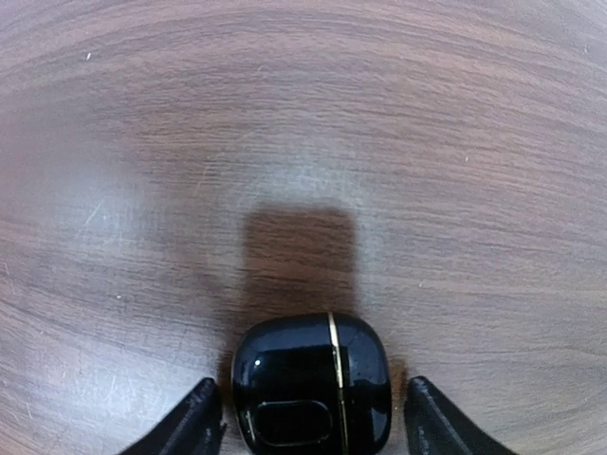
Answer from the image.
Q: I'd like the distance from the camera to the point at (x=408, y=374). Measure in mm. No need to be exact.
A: 98 millimeters
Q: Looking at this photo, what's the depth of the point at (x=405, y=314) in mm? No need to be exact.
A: 100 millimeters
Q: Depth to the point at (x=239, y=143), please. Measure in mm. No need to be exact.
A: 103 millimeters
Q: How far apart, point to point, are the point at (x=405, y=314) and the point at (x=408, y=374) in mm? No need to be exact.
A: 22 millimeters
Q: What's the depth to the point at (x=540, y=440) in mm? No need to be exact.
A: 96 millimeters
